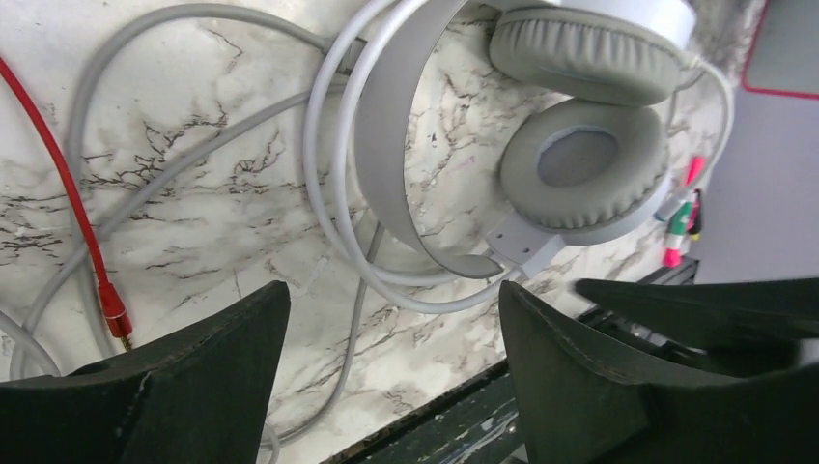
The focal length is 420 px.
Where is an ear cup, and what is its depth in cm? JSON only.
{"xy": [581, 53], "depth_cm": 19.1}
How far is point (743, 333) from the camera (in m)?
0.181
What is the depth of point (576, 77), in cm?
21.1
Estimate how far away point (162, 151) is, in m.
0.165
